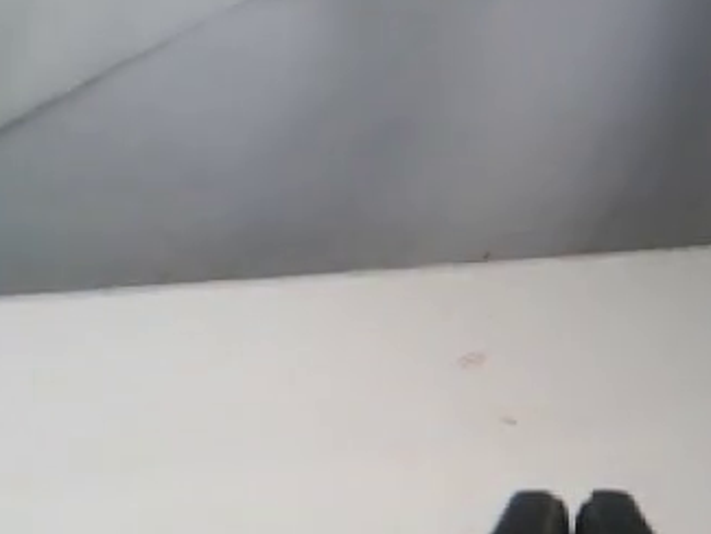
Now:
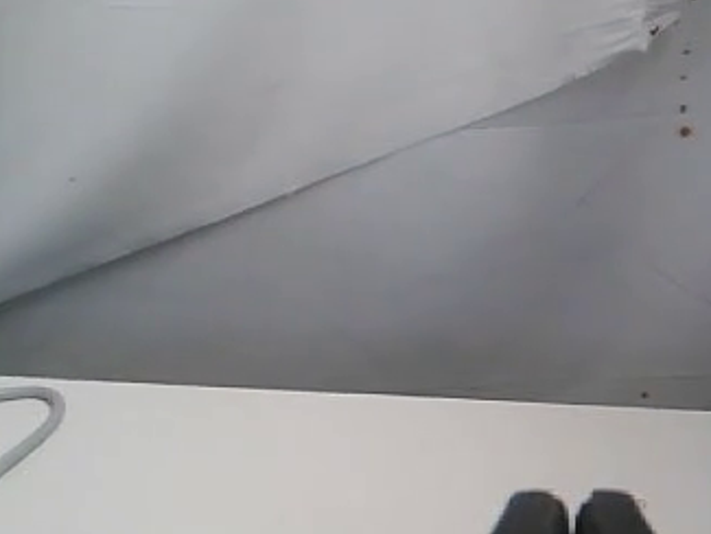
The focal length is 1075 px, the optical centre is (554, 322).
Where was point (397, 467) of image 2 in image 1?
[225, 360]
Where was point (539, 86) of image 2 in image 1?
out of view
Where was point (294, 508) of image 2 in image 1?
[118, 415]
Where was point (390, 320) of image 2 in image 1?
[210, 215]
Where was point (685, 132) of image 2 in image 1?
out of view
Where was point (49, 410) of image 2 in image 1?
out of view
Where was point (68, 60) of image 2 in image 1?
out of view
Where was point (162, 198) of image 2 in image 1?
out of view
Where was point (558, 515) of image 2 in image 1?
on the gripper
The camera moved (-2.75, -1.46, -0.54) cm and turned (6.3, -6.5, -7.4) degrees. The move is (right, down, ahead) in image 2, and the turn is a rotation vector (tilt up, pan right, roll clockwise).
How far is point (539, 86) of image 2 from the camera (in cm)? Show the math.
In image 1: out of view, so can't triangulate
Estimated depth ≈ 72.6 cm
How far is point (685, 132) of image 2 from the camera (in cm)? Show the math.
In image 1: out of view, so can't triangulate
Estimated depth ≈ 73.8 cm
